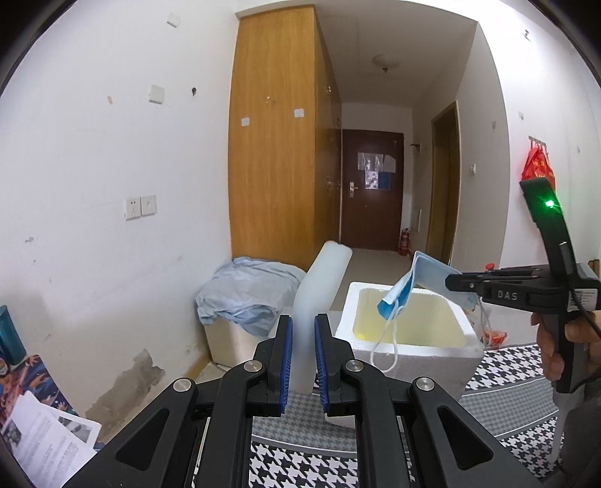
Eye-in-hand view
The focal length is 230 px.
Q1. From this vantage point, how far off is the wooden wardrobe at (278, 150)? Reply in plain English.
A1. That's 1.317 m.

Q2. Distance between the wooden wardrobe at (278, 150) and the white foam strip at (321, 300) please
Reply in plain English.
A2. ~1.389 m

Q3. Camera-to-mask at (409, 289) range? Reply in plain English.
A3. Around 0.215 m.

Q4. From the camera's point of view, how much farther is the spot at (378, 276) than the box at (466, 338)? Reply in plain English.
A4. Around 2.570 m deeper.

Q5. is the spot at (207, 309) further away than 1.5 m from cam
(Y/N)
A5. N.

Q6. Tell me the distance from the viewpoint to the white foam strip at (321, 300). Reply in plain English.
A6. The depth is 0.133 m.

Q7. What is the depth value of the grey-blue cloth at (248, 293)? Reply in plain English.
A7. Its depth is about 1.207 m.

Q8. The spot at (492, 211) vs the spot at (328, 431): is the first one farther from the camera? (Y/N)
A8. Y.

